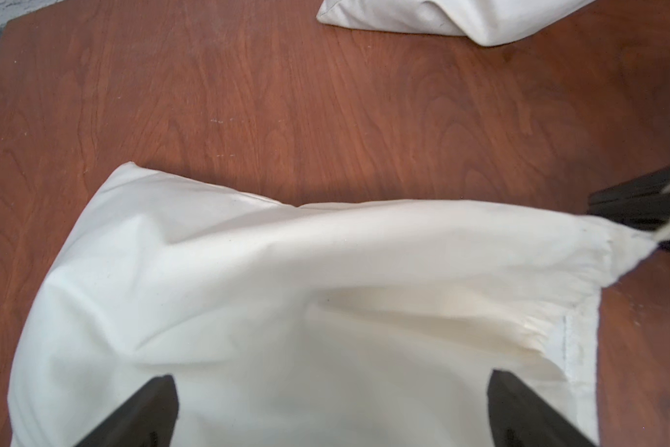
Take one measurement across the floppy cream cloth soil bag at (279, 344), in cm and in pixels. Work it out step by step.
Real span ≈ 29.9 cm
Endpoints: (28, 317), (595, 379)
Span in pixels = sqrt((595 - 28)^2 + (379 - 317)^2) = 570 px
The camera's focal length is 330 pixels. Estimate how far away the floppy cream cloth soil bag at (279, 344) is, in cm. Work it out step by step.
Distance from the camera = focal length * real span / span in pixels = 330 * 29.9 / 570 = 17.3 cm
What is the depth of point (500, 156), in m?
0.220
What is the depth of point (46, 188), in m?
0.302
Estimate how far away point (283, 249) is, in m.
0.164
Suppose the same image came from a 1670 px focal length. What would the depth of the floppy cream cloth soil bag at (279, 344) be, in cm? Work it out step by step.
Distance from the camera = focal length * real span / span in pixels = 1670 * 29.9 / 570 = 87.6 cm
